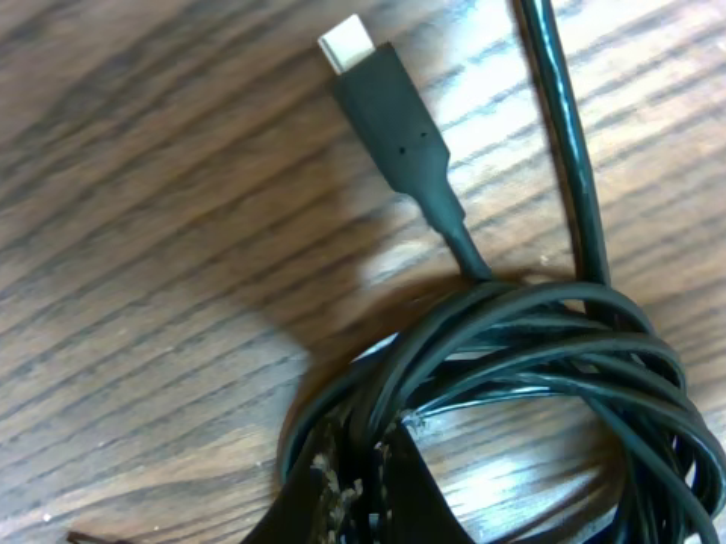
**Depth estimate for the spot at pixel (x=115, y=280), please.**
Around 9.8 cm.

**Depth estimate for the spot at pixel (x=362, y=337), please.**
Around 10.9 cm.

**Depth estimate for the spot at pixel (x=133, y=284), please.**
Around 9.9 cm.

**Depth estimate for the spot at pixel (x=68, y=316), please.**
Around 10.0 cm.

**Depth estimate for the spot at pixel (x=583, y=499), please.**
Around 14.1 cm.

